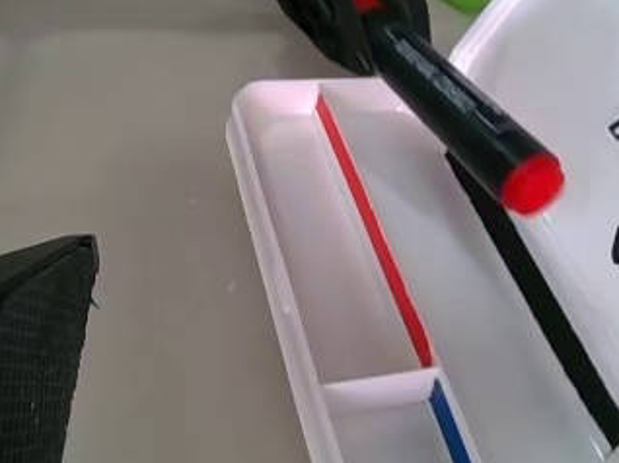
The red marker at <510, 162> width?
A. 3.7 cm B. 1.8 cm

B

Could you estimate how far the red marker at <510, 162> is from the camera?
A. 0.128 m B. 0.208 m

B

